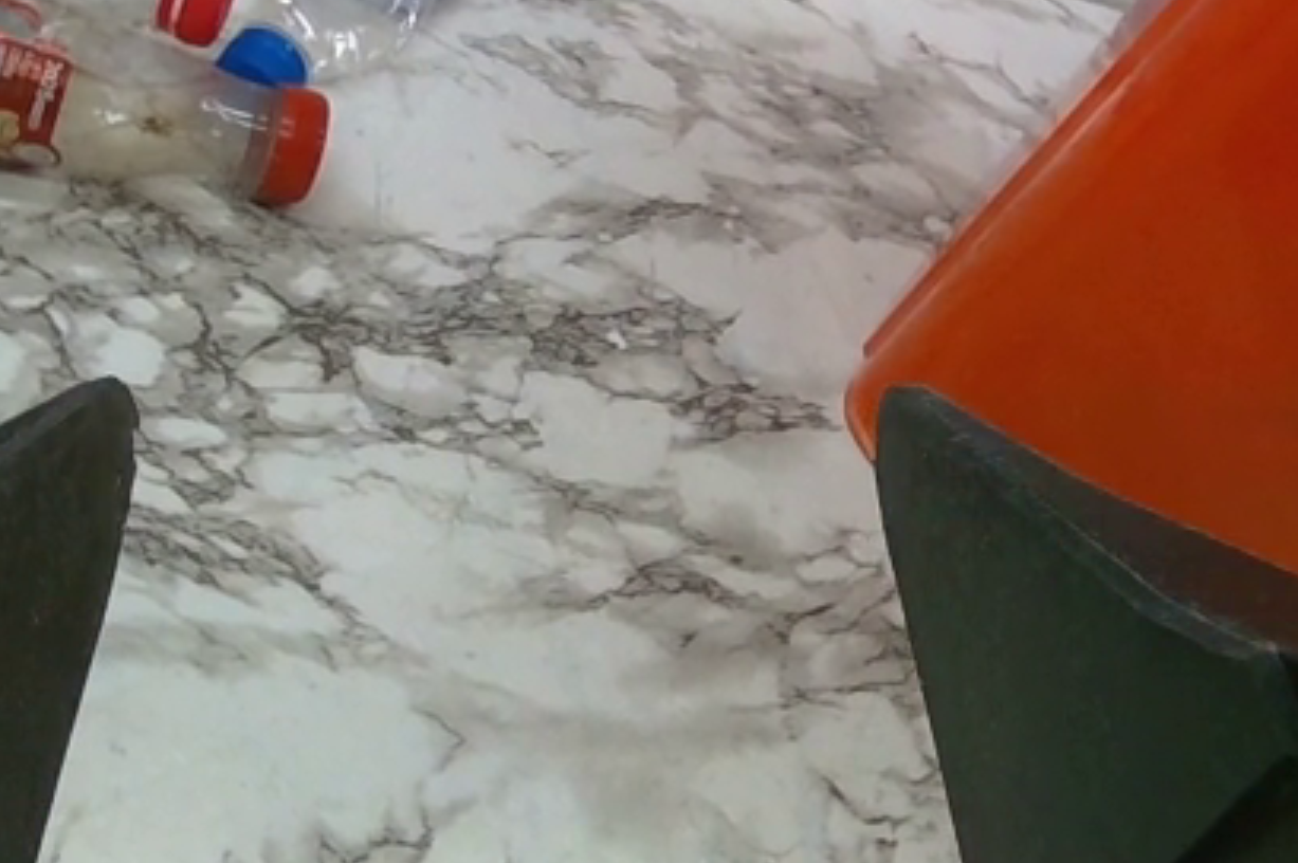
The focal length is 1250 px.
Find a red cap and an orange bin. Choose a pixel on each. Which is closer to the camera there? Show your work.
Red cap: at (299, 131), depth ≈ 41.7 cm
Orange bin: at (1258, 296), depth ≈ 34.0 cm
Compare the depths: 34.0 < 41.7
Closer: orange bin
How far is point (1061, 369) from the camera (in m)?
0.395
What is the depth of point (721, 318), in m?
0.485
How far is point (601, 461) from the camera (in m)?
0.427
